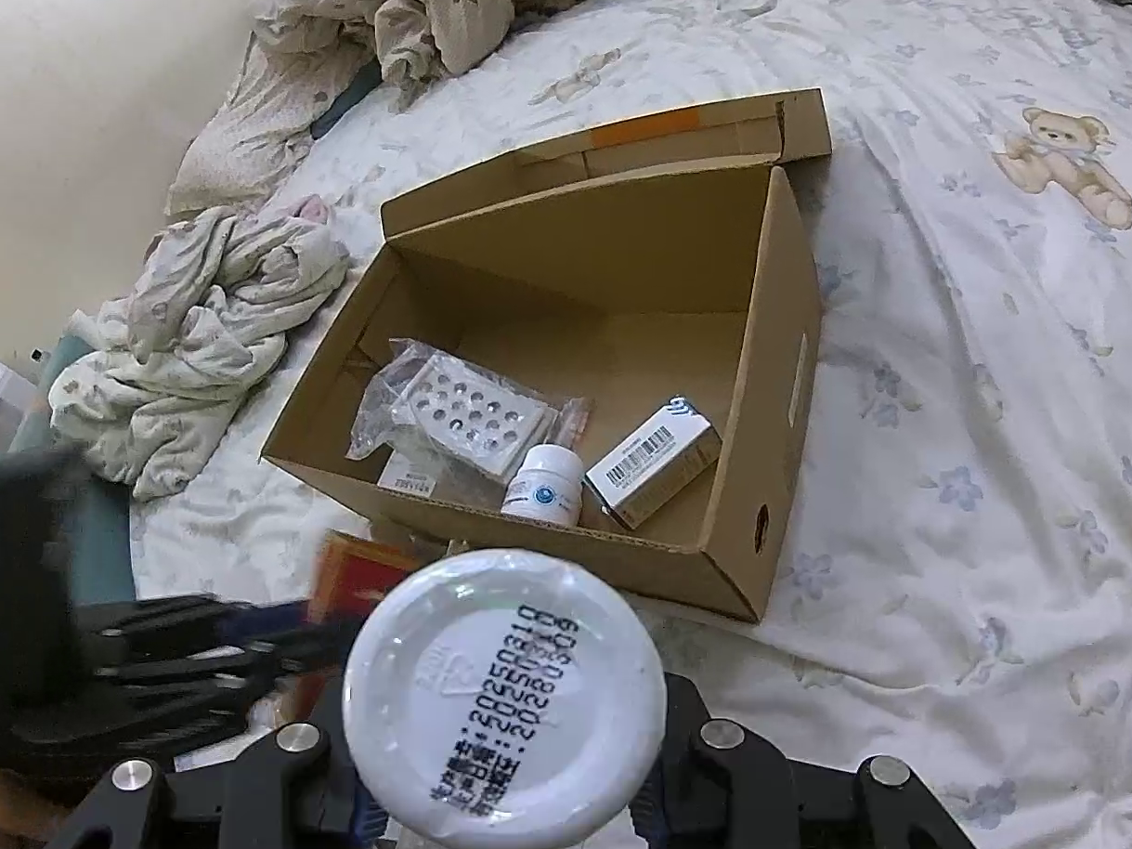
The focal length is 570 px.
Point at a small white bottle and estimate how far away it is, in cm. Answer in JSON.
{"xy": [546, 486], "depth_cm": 27.4}
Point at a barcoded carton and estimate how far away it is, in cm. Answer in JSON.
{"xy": [653, 453], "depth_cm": 26.5}
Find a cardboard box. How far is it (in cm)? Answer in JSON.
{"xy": [787, 379], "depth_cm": 21.5}
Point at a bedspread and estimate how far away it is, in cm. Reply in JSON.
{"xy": [969, 379], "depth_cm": 19.6}
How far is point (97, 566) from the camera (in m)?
0.546
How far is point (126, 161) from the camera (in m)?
1.131
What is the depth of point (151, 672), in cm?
16.2
